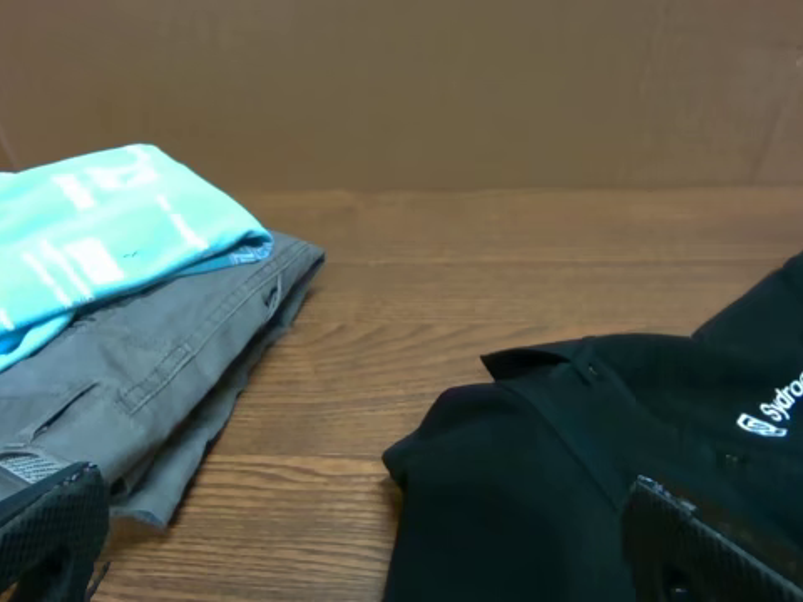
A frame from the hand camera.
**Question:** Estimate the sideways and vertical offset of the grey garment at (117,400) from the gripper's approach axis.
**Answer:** Left by 11.2 centimeters / down by 7.4 centimeters.

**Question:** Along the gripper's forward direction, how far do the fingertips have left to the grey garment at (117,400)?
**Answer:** 12.7 centimeters.

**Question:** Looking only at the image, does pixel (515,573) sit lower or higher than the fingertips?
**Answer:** Lower.

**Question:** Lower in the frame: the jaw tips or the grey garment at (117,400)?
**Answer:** The jaw tips.

